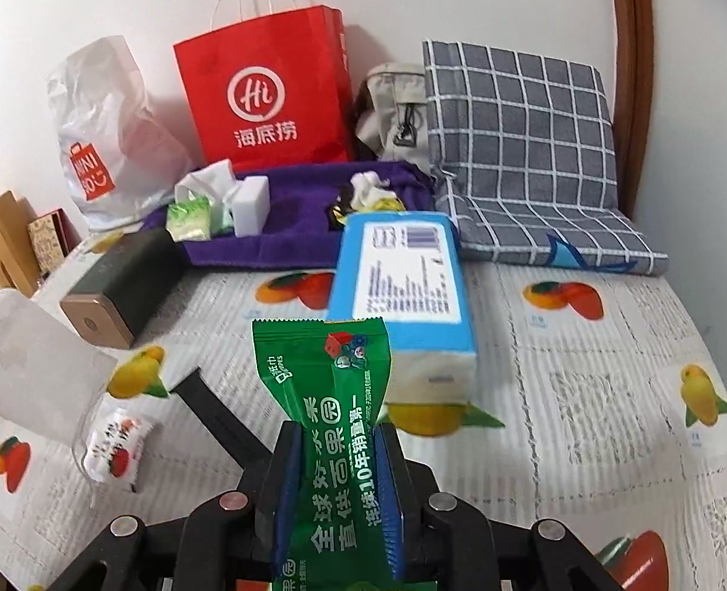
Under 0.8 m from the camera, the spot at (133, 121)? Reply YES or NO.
YES

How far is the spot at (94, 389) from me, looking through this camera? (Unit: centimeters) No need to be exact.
14 cm

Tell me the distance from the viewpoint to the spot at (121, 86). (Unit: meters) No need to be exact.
0.37 m

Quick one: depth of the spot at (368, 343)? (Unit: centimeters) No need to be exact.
14 cm

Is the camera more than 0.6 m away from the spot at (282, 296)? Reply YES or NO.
NO

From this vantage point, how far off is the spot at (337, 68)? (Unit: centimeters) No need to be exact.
43 cm

